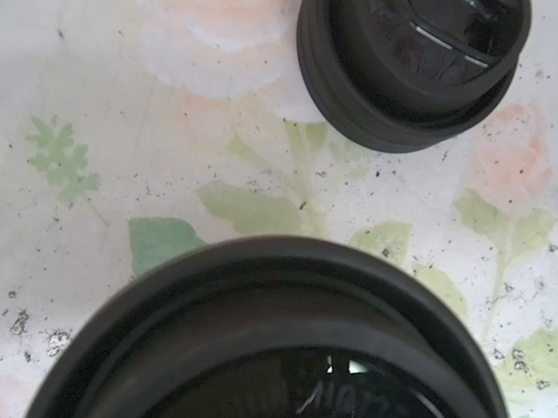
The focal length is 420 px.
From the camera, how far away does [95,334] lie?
2.75 inches

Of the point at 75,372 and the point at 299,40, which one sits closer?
the point at 75,372

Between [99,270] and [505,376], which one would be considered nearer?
[99,270]

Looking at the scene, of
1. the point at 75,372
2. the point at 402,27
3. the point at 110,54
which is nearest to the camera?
the point at 75,372

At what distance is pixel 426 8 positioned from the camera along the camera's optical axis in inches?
6.39

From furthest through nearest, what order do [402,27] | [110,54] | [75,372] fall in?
[110,54], [402,27], [75,372]

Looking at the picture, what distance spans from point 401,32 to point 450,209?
0.264 ft

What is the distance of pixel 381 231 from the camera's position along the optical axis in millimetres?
191

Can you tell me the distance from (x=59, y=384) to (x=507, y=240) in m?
0.20

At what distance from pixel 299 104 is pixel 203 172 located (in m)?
0.05

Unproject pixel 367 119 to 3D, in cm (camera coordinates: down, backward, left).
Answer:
(-3.2, -16.9, -3.5)

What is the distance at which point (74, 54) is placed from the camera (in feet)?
0.58

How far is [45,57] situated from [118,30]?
3.0 centimetres

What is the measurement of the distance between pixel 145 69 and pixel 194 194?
0.05 meters

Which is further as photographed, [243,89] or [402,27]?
[243,89]

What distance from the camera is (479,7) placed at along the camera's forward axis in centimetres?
16.7

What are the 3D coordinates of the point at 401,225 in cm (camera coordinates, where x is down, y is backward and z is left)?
(0.8, -19.3, -5.7)

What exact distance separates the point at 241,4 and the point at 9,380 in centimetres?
17.3

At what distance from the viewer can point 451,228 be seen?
0.644 ft

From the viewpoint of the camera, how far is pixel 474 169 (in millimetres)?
200

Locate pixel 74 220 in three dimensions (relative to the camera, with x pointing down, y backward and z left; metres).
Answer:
(0.005, -0.173, 0.083)

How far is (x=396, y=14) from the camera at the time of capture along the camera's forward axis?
157mm

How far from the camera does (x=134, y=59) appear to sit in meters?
0.18
